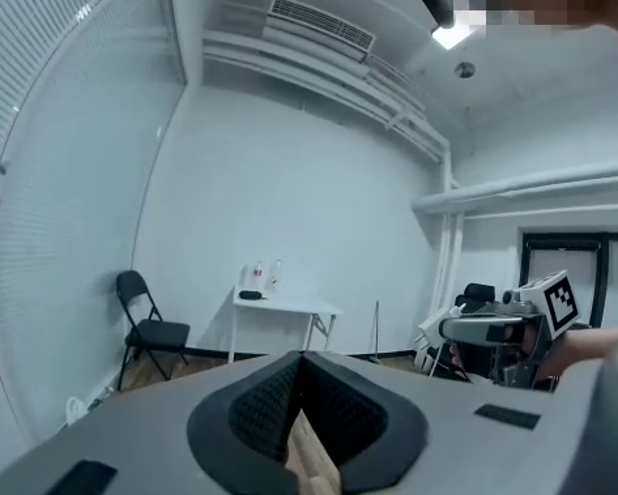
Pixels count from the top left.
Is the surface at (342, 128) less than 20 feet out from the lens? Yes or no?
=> yes
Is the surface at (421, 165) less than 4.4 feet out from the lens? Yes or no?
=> no
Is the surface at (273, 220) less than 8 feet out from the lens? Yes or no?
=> yes
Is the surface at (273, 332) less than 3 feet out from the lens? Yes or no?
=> no
